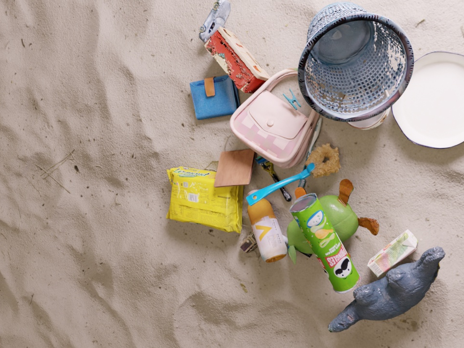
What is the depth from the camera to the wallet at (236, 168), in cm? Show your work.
Edges: (217, 168), (252, 168)
Real size across the view ≈ 9.1 cm
Size in pixels = 252 - 217 = 35 px
Focal length ≈ 440 px
Distance from the camera = focal length × real size / size in pixels = 440 × 9.1 / 35 = 114.4 cm
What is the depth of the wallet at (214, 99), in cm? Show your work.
Edges: (192, 101), (238, 91)
Real size across the view ≈ 12.3 cm
Size in pixels = √((238 - 192)² + (101 - 91)²) = 47 px
Distance from the camera = focal length × real size / size in pixels = 440 × 12.3 / 47 = 115.1 cm
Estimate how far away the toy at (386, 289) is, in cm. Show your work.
Edges: (328, 330), (439, 267)
Real size across the view ≈ 29.4 cm
Size in pixels = √((439 - 328)² + (330 - 267)²) = 128 px
Distance from the camera = focal length × real size / size in pixels = 440 × 29.4 / 128 = 101.1 cm
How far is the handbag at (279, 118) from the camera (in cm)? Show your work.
Edges: (234, 134), (297, 71)
Real size across the view ≈ 22.1 cm
Size in pixels = √((297 - 234)² + (134 - 71)²) = 89 px
Distance from the camera = focal length × real size / size in pixels = 440 × 22.1 / 89 = 109.3 cm
